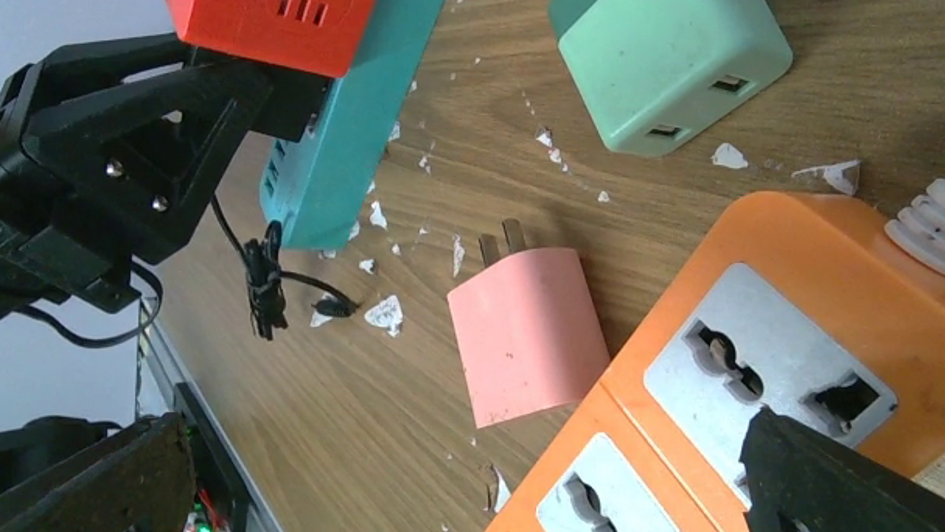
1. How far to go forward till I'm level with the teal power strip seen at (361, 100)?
17.8 cm.
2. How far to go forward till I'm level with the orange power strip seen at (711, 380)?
1.9 cm.
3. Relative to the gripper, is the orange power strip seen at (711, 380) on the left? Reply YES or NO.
NO.
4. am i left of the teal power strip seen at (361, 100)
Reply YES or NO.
NO.
